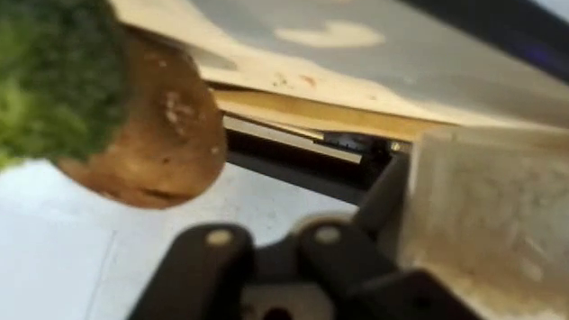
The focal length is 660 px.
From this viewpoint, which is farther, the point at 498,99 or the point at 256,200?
the point at 256,200

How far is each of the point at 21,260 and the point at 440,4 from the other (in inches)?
27.37

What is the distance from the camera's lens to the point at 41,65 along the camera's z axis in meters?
0.097

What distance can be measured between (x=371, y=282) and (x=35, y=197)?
2.178ft

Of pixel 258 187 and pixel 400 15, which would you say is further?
pixel 258 187

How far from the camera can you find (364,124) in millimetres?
249

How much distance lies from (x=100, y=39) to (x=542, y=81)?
72mm

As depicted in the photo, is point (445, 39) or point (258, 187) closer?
point (445, 39)

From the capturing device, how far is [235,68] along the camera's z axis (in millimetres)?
210

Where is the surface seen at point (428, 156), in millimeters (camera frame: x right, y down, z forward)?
(30, -1, 138)

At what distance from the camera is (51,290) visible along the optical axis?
0.733 m

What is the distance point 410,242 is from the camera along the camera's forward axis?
13.7 cm

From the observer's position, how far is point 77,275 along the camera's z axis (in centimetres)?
74.2

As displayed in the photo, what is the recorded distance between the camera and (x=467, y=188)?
5.28 inches

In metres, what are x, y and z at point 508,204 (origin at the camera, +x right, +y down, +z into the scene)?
(0.046, 0.009, 0.132)

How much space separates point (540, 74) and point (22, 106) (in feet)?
0.259

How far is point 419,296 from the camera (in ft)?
0.311
